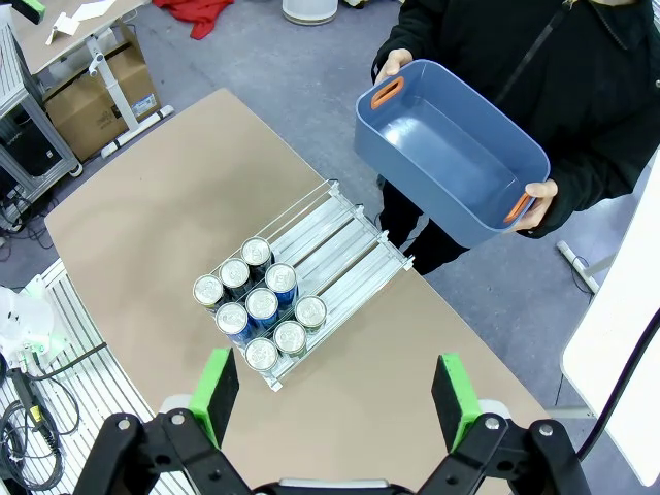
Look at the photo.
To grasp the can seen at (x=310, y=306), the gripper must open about 5 centimeters.
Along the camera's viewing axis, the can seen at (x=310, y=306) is 58 centimeters out.
